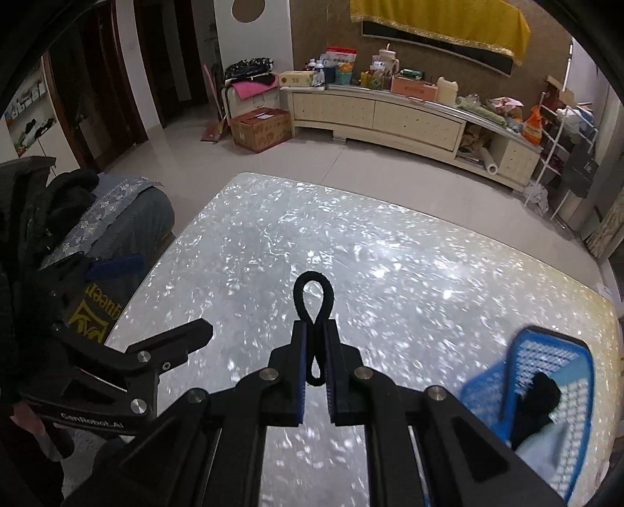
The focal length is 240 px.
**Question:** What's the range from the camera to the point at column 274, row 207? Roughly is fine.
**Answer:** It's about 17in away.

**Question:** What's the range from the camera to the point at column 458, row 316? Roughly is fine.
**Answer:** It's about 12in away.

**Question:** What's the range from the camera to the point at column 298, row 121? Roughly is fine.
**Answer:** It's about 57in away.

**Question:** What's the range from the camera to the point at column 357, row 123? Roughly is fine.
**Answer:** It's about 52in away.

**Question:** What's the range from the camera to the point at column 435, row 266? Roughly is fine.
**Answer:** It's about 14in away.

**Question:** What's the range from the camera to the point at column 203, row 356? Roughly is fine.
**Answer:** It's about 11in away.

